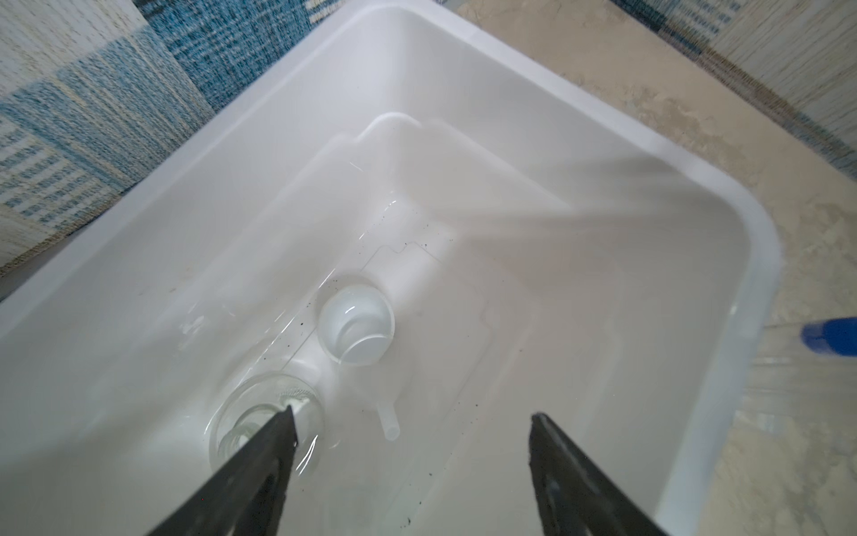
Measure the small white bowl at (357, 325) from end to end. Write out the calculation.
Physical size: about 7.0 cm
Endpoints: (329, 298), (384, 353)
Size in the image = sqrt((384 - 329)^2 + (353 - 298)^2) = 78 px
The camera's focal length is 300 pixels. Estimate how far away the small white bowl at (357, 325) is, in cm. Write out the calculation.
Depth = focal length * physical size / size in the image = 300 * 7.0 / 78 = 26.9 cm
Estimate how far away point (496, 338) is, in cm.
27.9
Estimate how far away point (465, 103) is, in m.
0.183
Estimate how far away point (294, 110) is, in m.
0.172
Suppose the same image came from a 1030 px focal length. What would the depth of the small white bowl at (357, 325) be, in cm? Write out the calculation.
Depth = focal length * physical size / size in the image = 1030 * 7.0 / 78 = 92.4 cm
